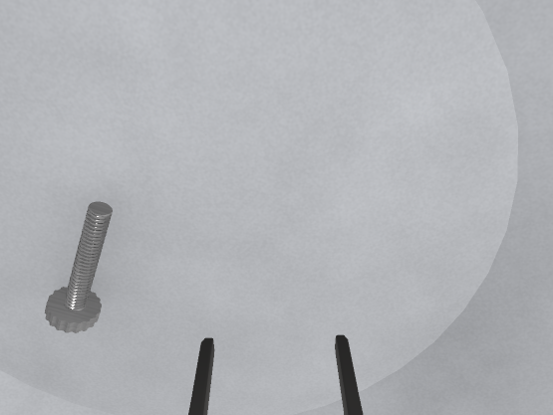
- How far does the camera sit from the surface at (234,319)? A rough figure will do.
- 13 cm
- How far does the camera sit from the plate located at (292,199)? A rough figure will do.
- 11 cm
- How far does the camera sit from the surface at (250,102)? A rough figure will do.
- 10 cm
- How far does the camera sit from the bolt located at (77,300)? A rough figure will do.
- 11 cm
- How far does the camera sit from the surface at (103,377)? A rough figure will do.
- 14 cm
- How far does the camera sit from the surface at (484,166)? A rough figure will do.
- 10 cm
